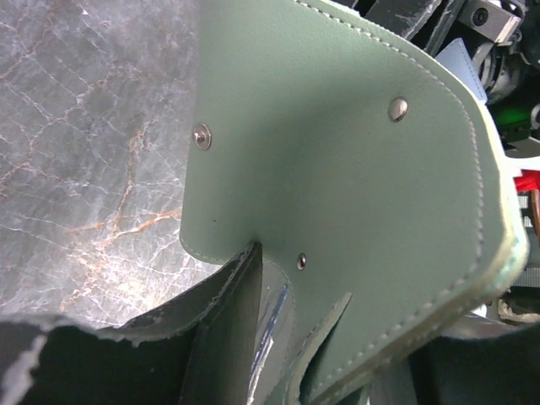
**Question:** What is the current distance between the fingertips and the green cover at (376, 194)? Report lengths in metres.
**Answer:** 0.065 m.

